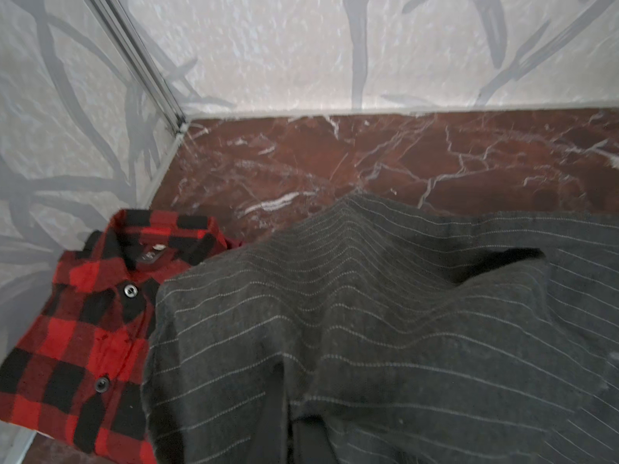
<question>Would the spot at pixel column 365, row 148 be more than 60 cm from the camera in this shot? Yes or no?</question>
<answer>No</answer>
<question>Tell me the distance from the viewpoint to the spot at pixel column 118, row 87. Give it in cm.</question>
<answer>Around 44.0 cm.</answer>
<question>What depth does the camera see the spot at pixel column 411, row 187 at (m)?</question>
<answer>0.383 m from the camera.</answer>
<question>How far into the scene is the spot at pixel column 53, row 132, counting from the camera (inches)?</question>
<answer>The depth is 13.7 in.</answer>
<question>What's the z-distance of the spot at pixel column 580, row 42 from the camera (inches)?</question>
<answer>That's 15.0 in.</answer>
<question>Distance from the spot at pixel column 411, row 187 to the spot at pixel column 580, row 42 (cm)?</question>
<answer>About 28.8 cm apart.</answer>
